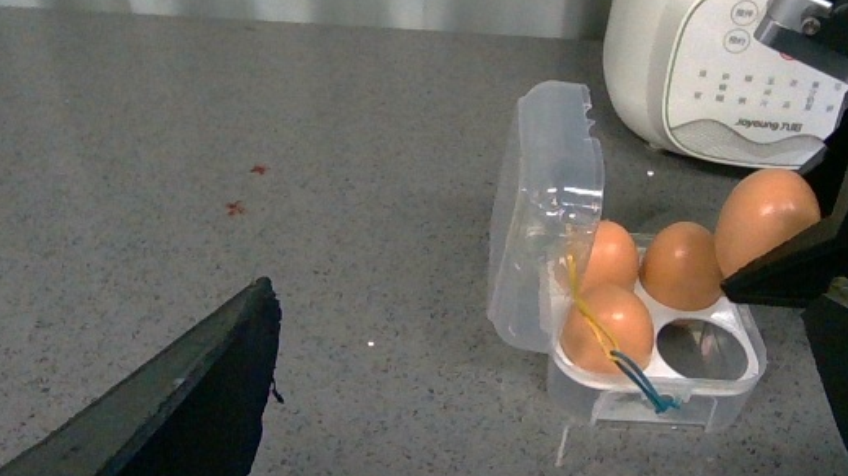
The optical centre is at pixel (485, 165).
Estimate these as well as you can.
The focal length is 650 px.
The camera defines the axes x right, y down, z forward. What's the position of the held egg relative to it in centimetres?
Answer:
(11.5, 2.3, 26.3)
